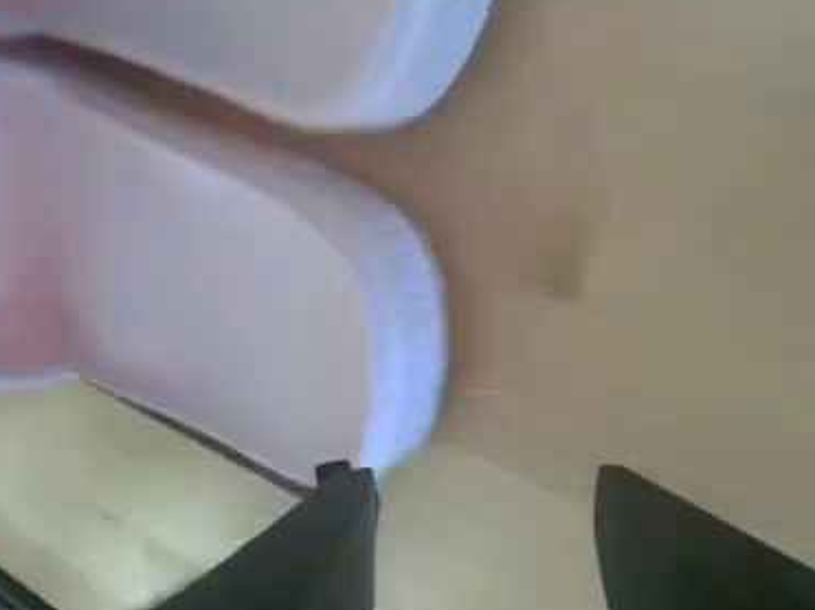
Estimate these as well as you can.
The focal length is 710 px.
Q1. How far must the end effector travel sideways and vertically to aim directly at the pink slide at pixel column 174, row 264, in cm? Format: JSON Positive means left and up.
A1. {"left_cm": 8.9, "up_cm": 1.0}

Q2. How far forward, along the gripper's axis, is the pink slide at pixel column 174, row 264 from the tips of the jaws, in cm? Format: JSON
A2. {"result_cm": 11.7}

